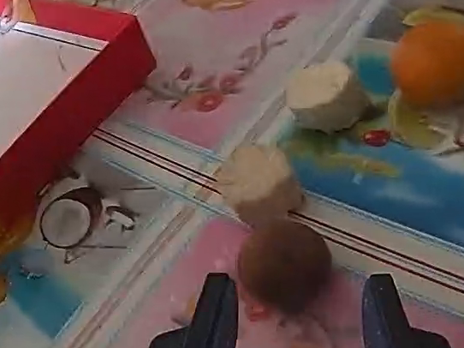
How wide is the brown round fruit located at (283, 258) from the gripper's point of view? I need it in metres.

0.026 metres

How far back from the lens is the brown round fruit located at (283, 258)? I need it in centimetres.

13.9 centimetres

